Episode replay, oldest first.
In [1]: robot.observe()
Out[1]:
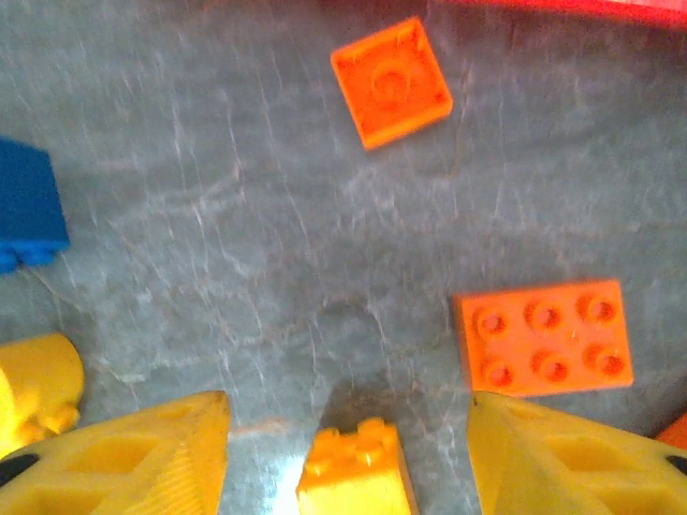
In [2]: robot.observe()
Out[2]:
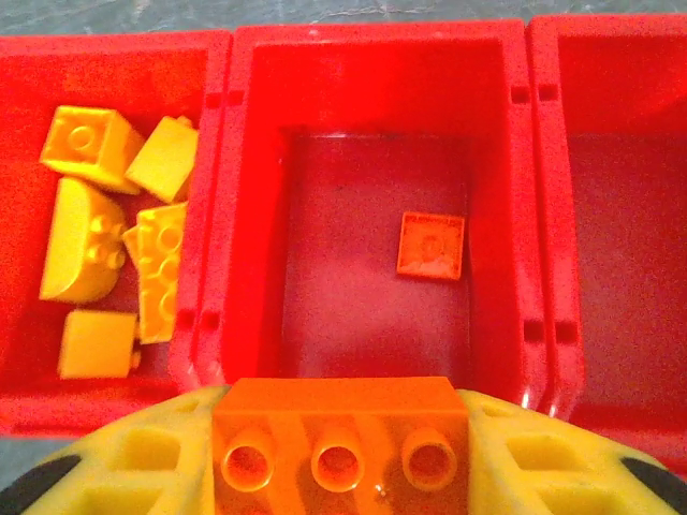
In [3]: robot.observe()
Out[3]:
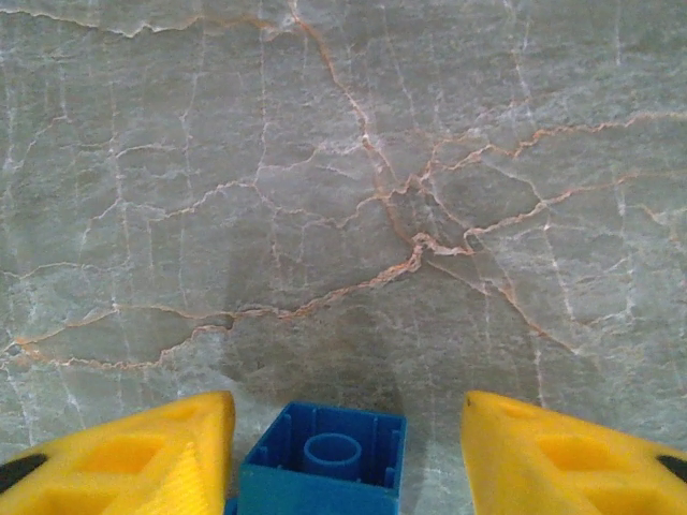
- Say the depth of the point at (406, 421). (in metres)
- Around 0.101 meters.
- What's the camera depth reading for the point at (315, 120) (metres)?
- Looks like 0.107 meters.
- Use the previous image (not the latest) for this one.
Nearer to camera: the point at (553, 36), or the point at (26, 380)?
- The point at (553, 36), it seems.
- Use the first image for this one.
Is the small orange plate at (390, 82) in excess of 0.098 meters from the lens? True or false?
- true
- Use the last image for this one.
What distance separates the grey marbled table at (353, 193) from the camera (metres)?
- About 0.106 meters.
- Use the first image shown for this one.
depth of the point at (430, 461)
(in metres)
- It's roughly 0.149 meters from the lens.
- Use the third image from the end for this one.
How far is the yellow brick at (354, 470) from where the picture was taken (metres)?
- Looks like 0.124 meters.
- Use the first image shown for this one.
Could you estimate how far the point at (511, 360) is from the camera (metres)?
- 0.128 meters from the camera.
